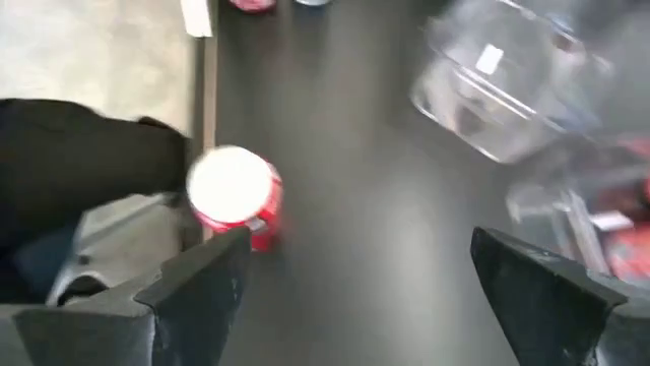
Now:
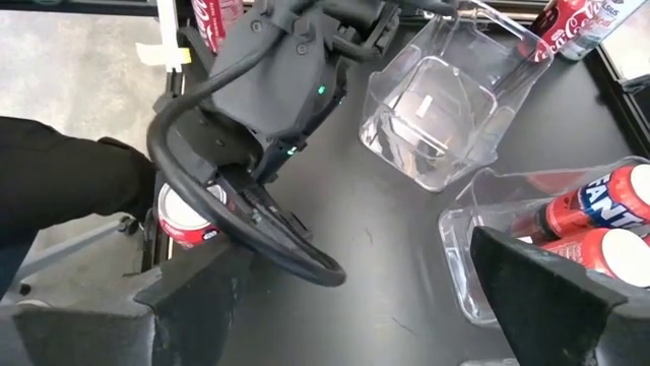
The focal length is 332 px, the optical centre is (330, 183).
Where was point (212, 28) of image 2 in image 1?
out of view
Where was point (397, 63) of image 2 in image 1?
[459, 7]
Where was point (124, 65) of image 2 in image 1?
[154, 36]
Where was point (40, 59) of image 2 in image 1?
[76, 36]
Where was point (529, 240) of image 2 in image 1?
[624, 220]
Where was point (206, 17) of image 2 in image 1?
out of view
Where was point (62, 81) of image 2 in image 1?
[98, 57]
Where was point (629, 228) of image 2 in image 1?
out of view
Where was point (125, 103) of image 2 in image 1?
[158, 75]
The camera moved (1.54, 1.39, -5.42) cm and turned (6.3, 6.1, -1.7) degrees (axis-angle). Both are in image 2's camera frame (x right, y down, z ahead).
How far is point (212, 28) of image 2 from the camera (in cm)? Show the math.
Match in image 1: out of view, so can't triangulate
Estimated depth ≈ 44.6 cm
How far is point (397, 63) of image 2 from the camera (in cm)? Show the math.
Match in image 1: (459, 7)
Lens distortion: small
Corrected for the turn = (459, 7) rotated by (-6.3, -6.1, 1.7) degrees = (419, 59)
Disparity in x = 419 − 397 = 22 px
Pixels from centre = 419 − 330 = 89 px
Depth = (focal length × move right − pixels from centre × move ahead) ÷ disparity = (332 × 1.54 − 89 × (-5.42)) ÷ 22 = (511.28 − (-482.38)) ÷ 22 = 993.66 ÷ 22 = 45.2 cm
